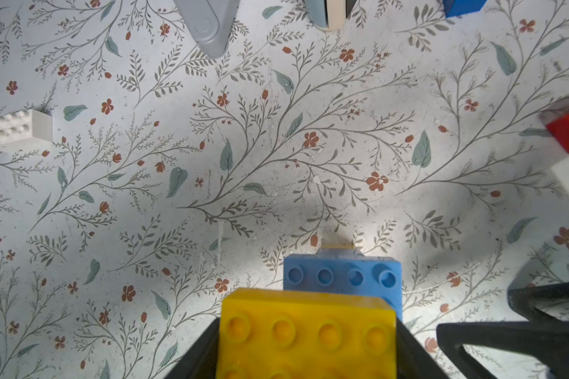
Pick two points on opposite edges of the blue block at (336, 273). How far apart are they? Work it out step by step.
Real size ≈ 6.3 cm
Endpoints: (283, 259), (401, 290)
Apparent size = √((401 - 283)² + (290 - 259)²) = 122 px
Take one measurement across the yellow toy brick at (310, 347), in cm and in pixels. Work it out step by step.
Real size ≈ 5.8 cm
Endpoints: (219, 341), (395, 353)
Apparent size = √((395 - 219)² + (353 - 341)²) = 176 px
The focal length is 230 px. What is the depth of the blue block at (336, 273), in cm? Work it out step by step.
Distance from the camera = focal length × real size / apparent size = 230 × 6.3 / 122 = 11.9 cm
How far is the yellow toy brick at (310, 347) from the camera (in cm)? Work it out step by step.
Distance from the camera = focal length × real size / apparent size = 230 × 5.8 / 176 = 7.6 cm
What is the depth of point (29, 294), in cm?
25.9
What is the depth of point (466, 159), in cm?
21.3
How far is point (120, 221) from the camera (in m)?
0.25
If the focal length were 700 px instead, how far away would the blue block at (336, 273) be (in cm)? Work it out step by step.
Distance from the camera = focal length × real size / apparent size = 700 × 6.3 / 122 = 36.1 cm
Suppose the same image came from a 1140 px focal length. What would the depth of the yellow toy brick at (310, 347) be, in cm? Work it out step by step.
Distance from the camera = focal length × real size / apparent size = 1140 × 5.8 / 176 = 37.6 cm
